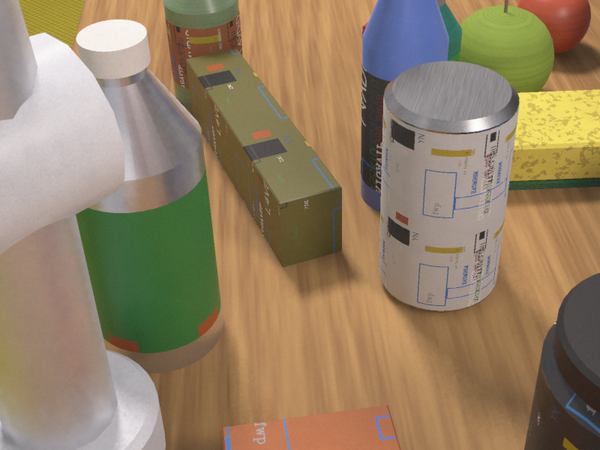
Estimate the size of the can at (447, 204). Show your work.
True size ≈ 13.2 cm
Opposite edges: (444, 311), (452, 61)
Size in pixels = √((452 − 444)² + (311 − 61)²) = 250 px
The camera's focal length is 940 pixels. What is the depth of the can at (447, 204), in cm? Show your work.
Depth = focal length × true size ÷ size in pixels = 940 × 13.2 ÷ 250 = 49.6 cm
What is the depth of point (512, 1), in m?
0.816
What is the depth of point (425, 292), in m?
0.500
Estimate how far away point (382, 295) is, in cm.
52.5
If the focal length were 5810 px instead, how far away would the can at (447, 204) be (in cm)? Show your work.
Depth = focal length × true size ÷ size in pixels = 5810 × 13.2 ÷ 250 = 306.8 cm
